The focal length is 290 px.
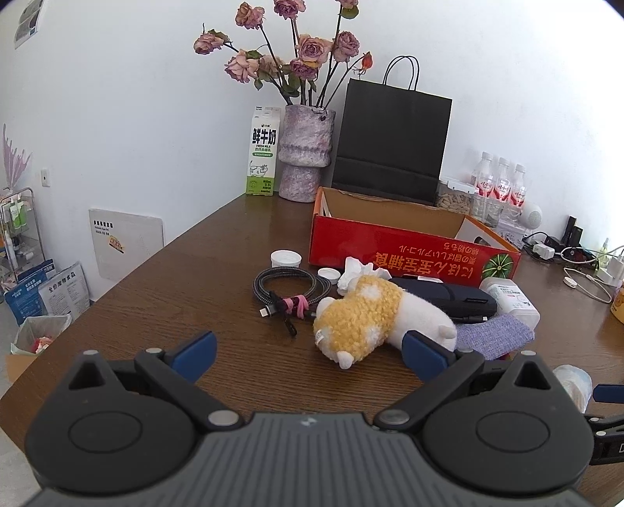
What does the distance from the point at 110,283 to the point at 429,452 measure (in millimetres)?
1429

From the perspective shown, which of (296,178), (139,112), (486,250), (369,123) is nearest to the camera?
(486,250)

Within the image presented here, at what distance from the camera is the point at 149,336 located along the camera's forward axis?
0.804 feet

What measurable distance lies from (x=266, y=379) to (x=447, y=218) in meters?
0.519

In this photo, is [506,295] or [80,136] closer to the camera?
[506,295]

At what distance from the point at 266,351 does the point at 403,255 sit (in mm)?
227

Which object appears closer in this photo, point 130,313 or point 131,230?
point 130,313

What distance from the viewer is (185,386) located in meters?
0.071

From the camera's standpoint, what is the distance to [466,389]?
0.076m

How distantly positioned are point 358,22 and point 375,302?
30.36 inches

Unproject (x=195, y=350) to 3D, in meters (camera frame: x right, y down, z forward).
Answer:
(-0.048, 0.038, 0.113)

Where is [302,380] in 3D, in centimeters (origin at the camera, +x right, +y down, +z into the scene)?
(-0.6, 10.0, 22.9)

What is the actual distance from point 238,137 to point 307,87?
280 millimetres

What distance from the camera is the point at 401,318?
0.826 feet

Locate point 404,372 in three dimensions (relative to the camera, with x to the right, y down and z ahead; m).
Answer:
(0.088, 0.103, 0.247)

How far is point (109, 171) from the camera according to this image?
89.1 centimetres

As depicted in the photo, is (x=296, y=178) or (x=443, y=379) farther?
(x=296, y=178)

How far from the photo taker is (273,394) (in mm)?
213

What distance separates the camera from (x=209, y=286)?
1.104 feet

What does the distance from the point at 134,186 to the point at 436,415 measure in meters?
1.119

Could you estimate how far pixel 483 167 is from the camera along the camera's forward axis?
66.5 centimetres

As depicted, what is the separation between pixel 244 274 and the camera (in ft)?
1.227

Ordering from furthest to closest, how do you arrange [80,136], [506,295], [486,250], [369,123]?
[80,136] > [369,123] > [486,250] > [506,295]
